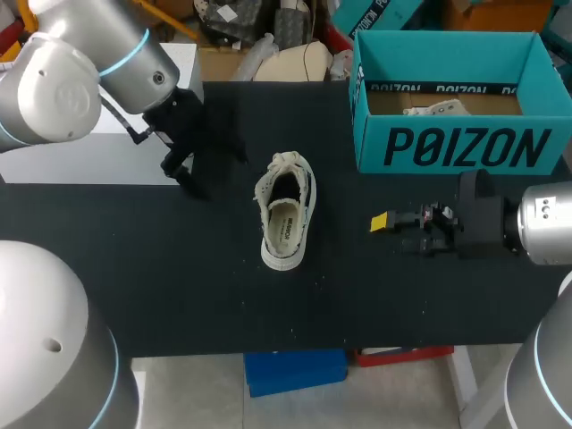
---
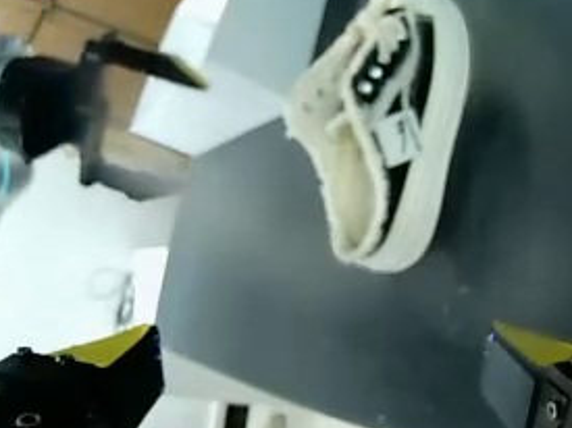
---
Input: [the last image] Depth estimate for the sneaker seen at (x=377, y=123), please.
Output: 11.7 inches
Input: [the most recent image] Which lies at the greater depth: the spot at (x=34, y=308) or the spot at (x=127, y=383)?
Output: the spot at (x=34, y=308)
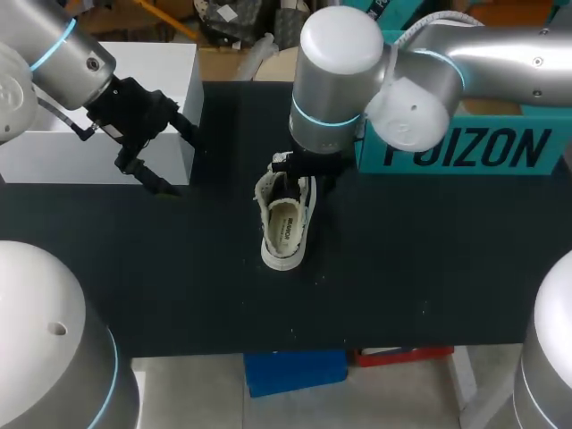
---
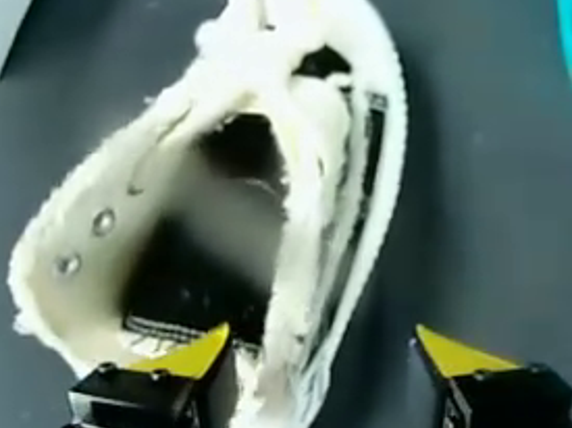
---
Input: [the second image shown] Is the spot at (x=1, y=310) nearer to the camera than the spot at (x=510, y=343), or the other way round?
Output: the spot at (x=510, y=343)
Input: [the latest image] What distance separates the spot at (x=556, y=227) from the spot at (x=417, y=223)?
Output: 2.9 inches
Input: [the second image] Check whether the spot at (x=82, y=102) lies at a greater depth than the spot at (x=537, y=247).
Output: yes
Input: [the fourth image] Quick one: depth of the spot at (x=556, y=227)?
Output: 7.5 inches
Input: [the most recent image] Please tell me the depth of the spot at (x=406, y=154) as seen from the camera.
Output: 8.1 inches
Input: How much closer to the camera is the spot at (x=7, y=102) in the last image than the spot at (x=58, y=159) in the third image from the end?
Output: 49.1 inches
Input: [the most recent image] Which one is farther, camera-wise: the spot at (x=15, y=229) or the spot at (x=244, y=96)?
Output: the spot at (x=15, y=229)
